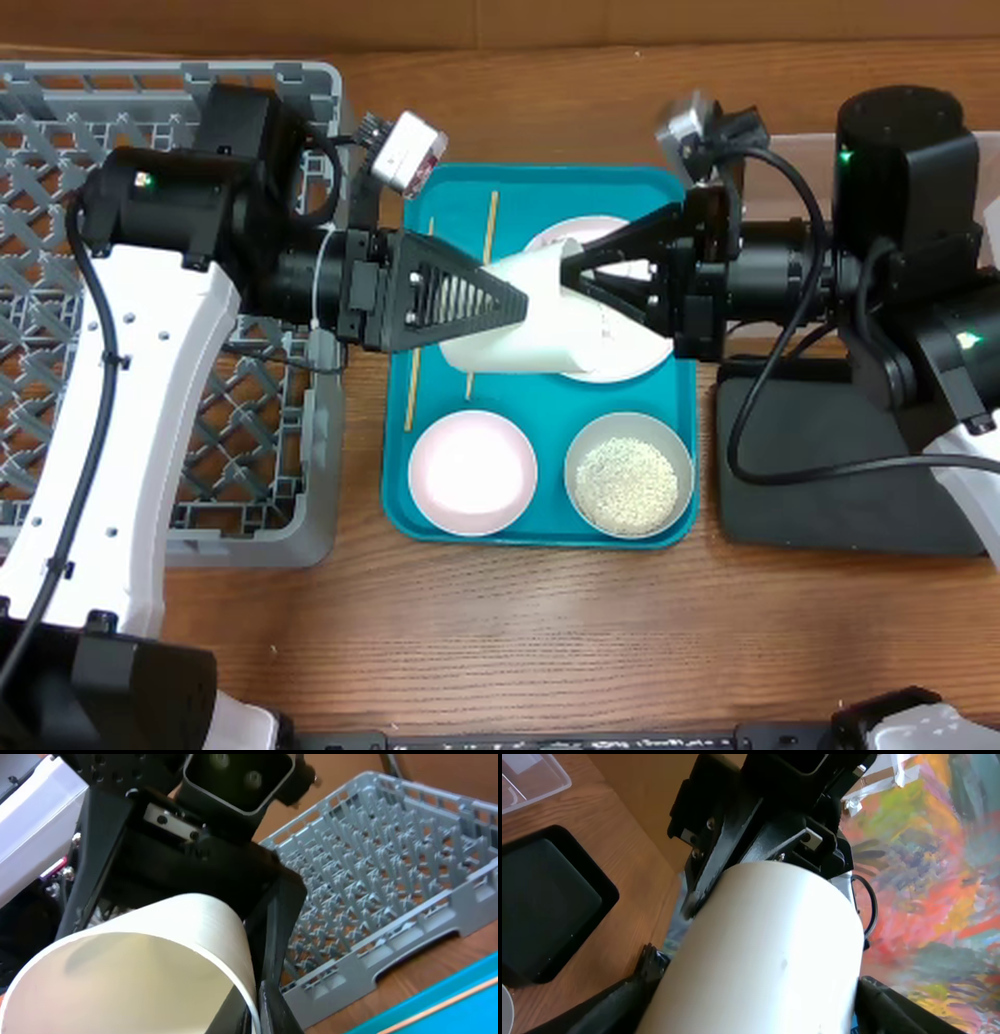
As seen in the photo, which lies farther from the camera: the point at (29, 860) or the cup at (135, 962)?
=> Probably the point at (29, 860).
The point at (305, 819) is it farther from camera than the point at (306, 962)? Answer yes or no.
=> yes
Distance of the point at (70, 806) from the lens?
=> Its depth is about 8 inches.
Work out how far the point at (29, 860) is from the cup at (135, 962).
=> About 7 inches apart.
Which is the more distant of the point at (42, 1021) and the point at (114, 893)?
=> That would be the point at (114, 893).
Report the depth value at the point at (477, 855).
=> Close to 20 inches.
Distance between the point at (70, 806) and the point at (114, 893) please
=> Roughly 4 inches.
